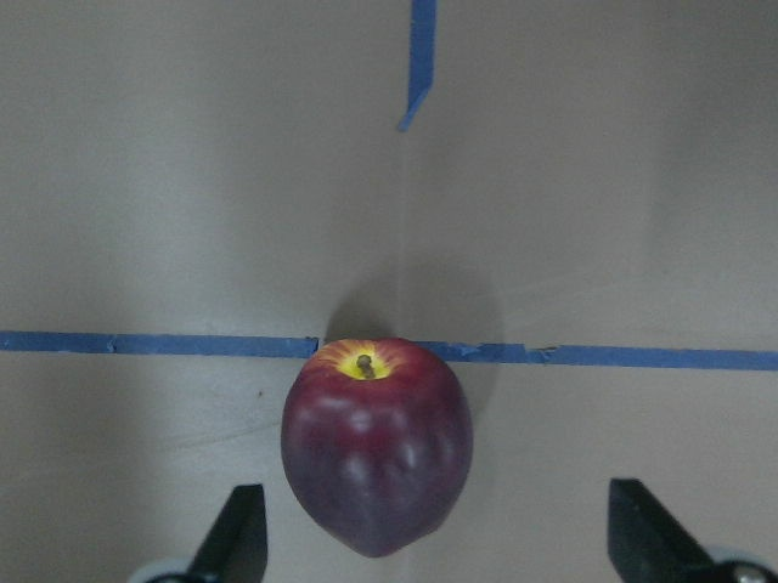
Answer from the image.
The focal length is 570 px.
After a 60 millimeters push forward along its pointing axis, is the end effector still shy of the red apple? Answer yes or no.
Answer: no
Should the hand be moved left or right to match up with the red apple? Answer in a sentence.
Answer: For alignment with the red apple, the direction of travel is left.
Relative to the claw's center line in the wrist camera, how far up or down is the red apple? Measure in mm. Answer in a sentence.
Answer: In the wrist camera image, the vertical offset of the red apple from the gripper's pointing line is 3 millimeters up.
